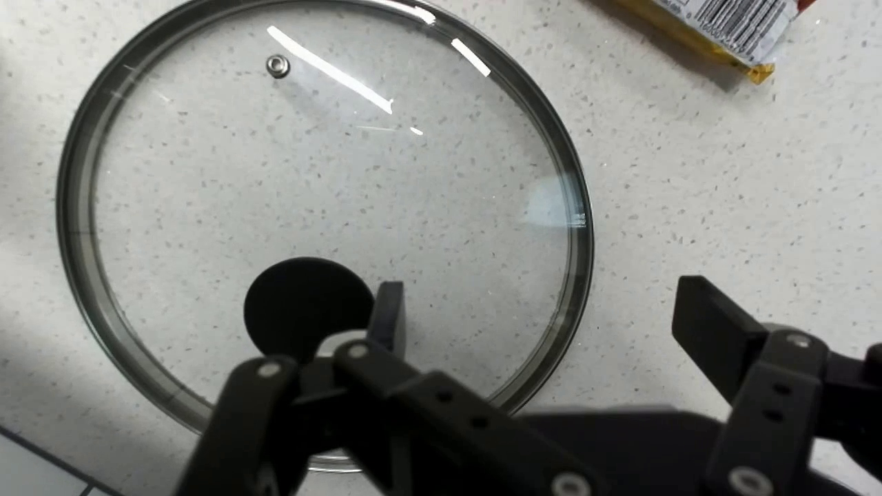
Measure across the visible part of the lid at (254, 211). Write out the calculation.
Physical size ≈ 27.6 cm
Edge pixels: (58, 223), (586, 191)
Size in pixels = sqrt((586 - 58)^2 + (223 - 191)^2) = 529 px
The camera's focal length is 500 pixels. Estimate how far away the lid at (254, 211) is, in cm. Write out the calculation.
Distance from the camera = focal length * physical size / size in pixels = 500 * 27.6 / 529 = 26.1 cm
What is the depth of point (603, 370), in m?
0.313
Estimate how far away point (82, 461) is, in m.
0.329
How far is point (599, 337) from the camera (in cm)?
30.4
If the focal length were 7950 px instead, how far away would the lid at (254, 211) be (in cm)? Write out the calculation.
Distance from the camera = focal length * physical size / size in pixels = 7950 * 27.6 / 529 = 414.8 cm
